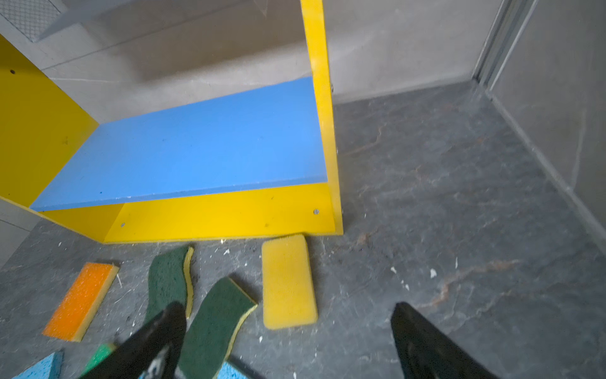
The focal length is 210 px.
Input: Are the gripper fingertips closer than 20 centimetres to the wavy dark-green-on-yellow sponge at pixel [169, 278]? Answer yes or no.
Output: no
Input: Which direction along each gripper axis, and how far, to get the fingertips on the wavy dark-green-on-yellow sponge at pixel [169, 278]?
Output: 20.4 centimetres left, 19.0 centimetres down, 18.7 centimetres forward
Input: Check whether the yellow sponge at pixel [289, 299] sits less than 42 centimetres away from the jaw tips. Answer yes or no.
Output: yes
